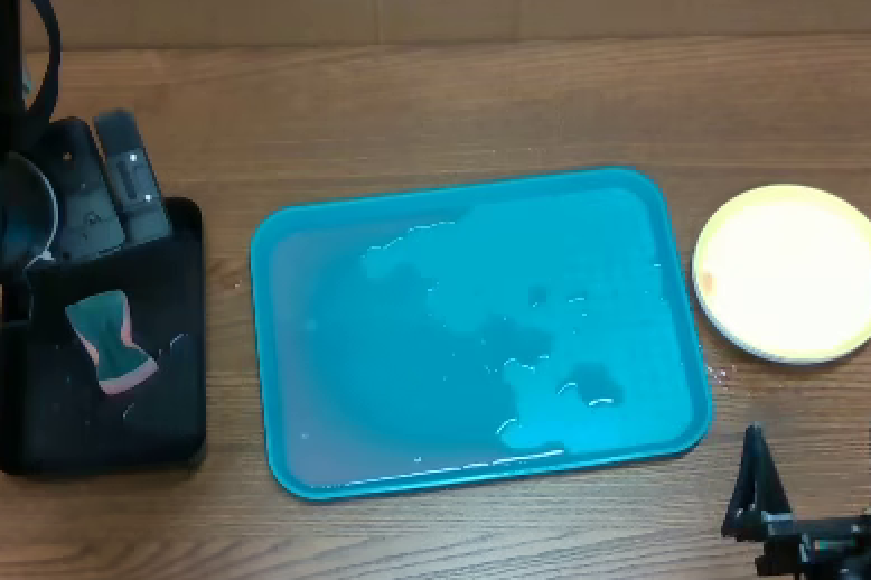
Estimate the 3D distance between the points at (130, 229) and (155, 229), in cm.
1.2
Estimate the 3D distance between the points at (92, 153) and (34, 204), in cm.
6.6
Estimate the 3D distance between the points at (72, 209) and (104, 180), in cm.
2.1
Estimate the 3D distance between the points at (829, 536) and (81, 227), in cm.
49.1
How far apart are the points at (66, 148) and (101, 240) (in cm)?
4.7
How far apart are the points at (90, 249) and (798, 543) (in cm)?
46.5
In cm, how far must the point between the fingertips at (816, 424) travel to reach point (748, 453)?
5.5
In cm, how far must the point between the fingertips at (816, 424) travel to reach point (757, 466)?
6.6
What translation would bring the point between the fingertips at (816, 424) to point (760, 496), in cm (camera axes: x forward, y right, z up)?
-5.1, -5.7, -4.6
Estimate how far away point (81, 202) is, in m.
0.505
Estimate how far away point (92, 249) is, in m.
0.509
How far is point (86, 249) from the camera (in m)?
0.509
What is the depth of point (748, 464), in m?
0.715
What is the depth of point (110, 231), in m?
0.509
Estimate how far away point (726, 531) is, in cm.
71.4
